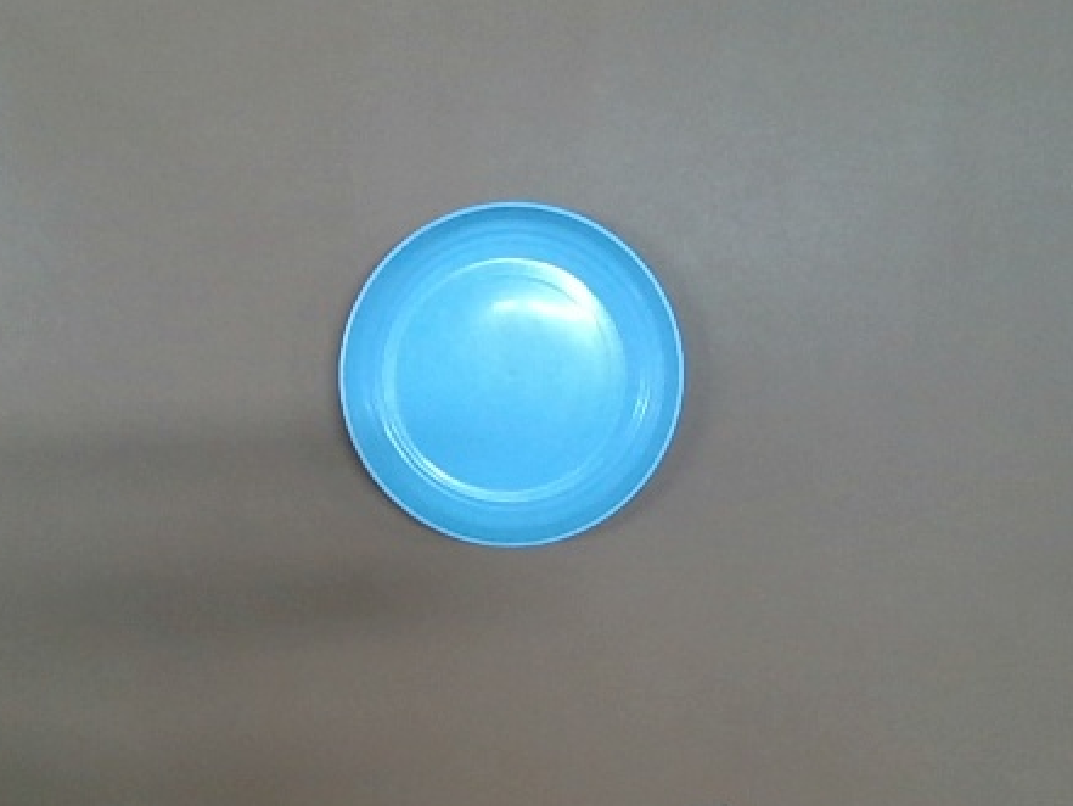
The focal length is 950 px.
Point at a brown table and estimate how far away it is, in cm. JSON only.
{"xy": [908, 186], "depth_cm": 53.4}
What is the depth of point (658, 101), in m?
0.531
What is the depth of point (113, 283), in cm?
56.2
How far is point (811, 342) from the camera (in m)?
0.551
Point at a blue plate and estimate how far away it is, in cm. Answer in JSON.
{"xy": [514, 373], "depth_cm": 55.7}
